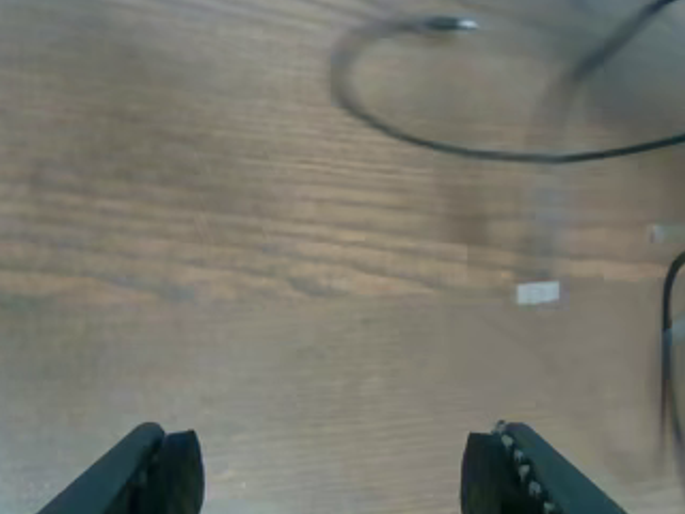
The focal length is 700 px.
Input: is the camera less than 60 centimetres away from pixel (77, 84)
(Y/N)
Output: Y
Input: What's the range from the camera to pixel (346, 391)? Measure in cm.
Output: That's 42.4 centimetres.
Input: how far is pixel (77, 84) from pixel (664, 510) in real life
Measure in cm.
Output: ~48.2 centimetres
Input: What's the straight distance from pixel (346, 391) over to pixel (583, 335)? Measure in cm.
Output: My estimate is 19.1 centimetres.
